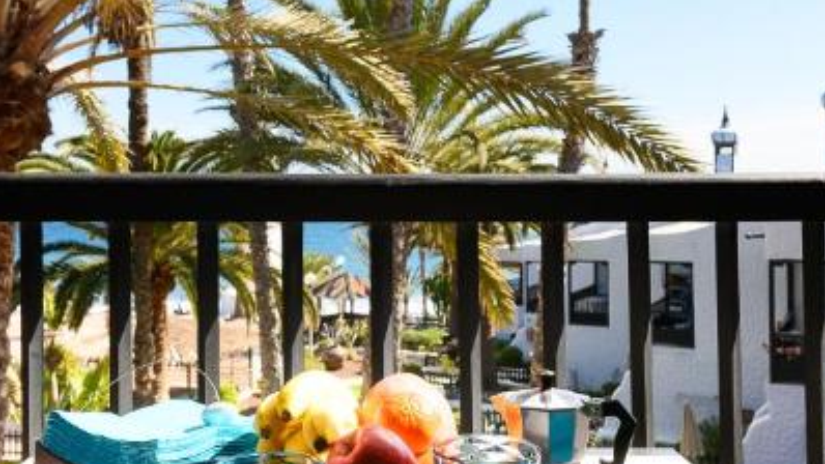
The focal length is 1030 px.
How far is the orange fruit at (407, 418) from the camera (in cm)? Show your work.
Edge pixels: (368, 387), (456, 436)
Actual span ≈ 10.5 cm
Apparent span = √((456 − 368)² + (436 − 387)²) = 101 px
Distance = focal length × actual span / apparent span = 1030 × 10.5 / 101 = 107.1 cm
